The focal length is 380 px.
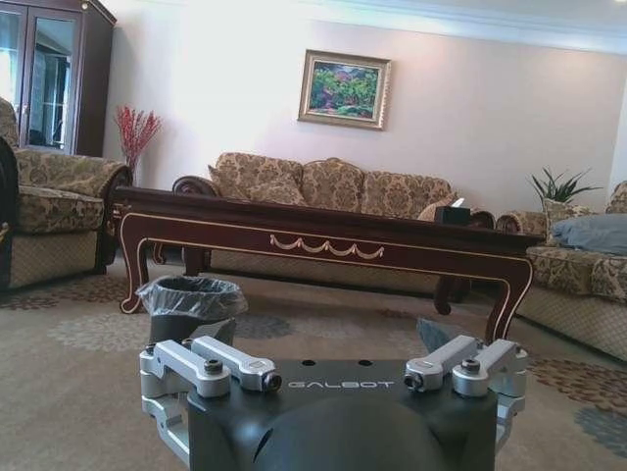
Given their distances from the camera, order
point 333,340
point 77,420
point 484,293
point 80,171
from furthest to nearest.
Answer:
point 484,293, point 80,171, point 333,340, point 77,420

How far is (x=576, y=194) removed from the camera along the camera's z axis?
3.58 metres

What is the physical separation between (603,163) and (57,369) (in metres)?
4.40

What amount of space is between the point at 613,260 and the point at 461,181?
6.840 feet

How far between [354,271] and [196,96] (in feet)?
7.40

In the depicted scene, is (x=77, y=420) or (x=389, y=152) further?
(x=389, y=152)

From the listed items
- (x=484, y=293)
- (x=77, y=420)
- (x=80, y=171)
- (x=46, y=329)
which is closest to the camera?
(x=77, y=420)

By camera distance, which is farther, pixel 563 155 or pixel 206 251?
pixel 563 155

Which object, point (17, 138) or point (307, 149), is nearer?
point (17, 138)

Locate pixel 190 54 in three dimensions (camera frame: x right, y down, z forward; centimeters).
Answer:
(-109.1, -169.8, 353.0)

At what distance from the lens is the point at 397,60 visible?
352.2cm

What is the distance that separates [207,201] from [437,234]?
0.90 m

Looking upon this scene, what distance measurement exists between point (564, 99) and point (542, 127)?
1.077 ft

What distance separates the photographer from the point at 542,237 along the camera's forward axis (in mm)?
1494

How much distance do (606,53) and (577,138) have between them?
0.82 meters

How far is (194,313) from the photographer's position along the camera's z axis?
90.6 cm

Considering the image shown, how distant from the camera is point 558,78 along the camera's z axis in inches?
138.79

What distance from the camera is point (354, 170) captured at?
3.33 m

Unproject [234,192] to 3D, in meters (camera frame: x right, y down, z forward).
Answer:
(-0.543, -0.332, 2.828)

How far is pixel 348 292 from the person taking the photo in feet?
8.51

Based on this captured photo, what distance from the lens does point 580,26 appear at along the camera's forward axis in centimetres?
345.5

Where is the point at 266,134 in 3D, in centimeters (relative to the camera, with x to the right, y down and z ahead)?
(-38.6, -95.8, 357.0)

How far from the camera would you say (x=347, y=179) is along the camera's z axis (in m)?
3.30
